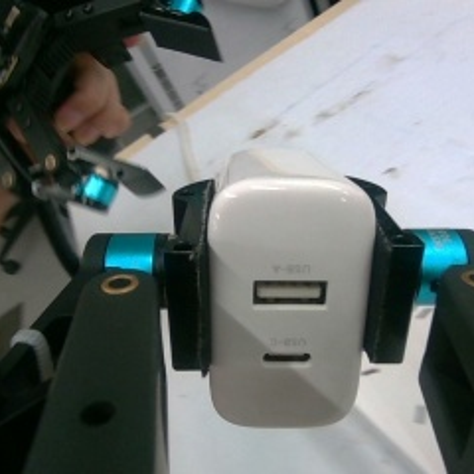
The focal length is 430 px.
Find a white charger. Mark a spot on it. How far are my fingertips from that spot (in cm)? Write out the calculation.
Where the fingertips would meet: pixel (274, 261), depth ~ 11.2 cm
White charger: pixel (291, 214), depth ~ 8.4 cm
Ahead = object depth - fingertip depth = 8.4 - 11.2 = -2.8 cm
Right of the fingertips ~ 0.1 cm
Down from the fingertips ~ -1.1 cm
Straight-line distance = sqrt(ahead**2 + right**2 + down**2) = sqrt((-2.8)**2 + 0.1**2 + (-1.1)**2) = 3.0 cm
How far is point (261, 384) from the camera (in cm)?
9.6
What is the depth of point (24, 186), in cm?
20.2
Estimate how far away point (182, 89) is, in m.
1.919
